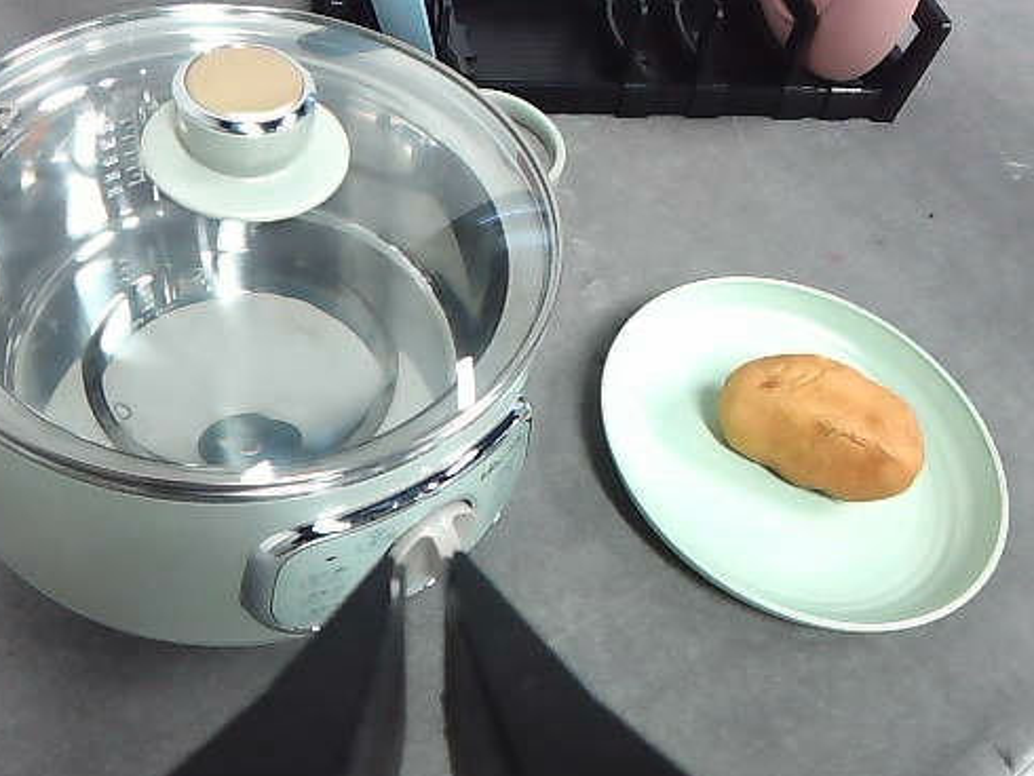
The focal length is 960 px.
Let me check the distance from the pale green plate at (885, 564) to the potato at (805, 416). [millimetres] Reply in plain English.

Measured in 3D, the distance from the pale green plate at (885, 564) to the potato at (805, 416) is 83 mm.

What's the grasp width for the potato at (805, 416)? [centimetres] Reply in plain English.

To grasp the potato at (805, 416), the gripper must open about 6.2 cm.

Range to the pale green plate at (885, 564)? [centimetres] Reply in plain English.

Along the camera's viewing axis, the pale green plate at (885, 564) is 45.9 cm out.

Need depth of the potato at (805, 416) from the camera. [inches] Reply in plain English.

The camera sees the potato at (805, 416) at a depth of 17.6 in.

